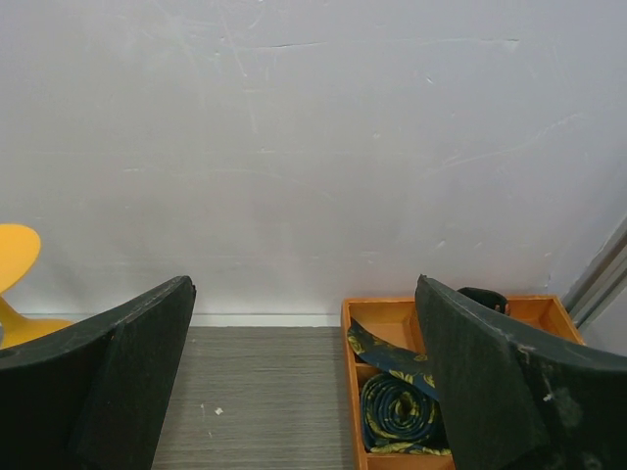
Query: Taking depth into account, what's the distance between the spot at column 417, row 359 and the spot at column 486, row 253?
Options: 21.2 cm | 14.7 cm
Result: 14.7 cm
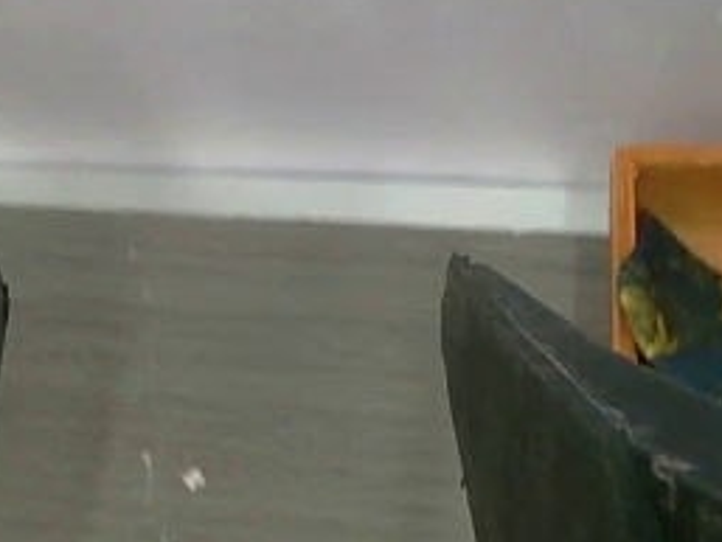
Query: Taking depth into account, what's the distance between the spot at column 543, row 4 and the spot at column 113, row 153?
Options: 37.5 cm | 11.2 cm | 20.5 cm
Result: 20.5 cm
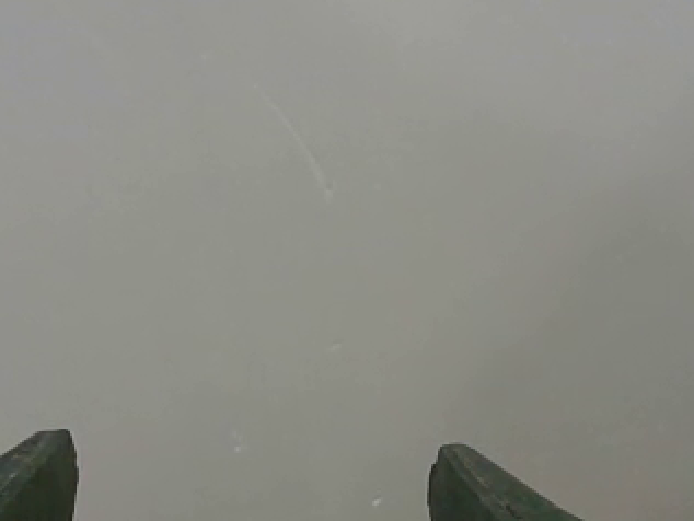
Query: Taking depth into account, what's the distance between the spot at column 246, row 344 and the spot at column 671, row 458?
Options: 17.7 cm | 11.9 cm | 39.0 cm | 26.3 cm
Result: 26.3 cm
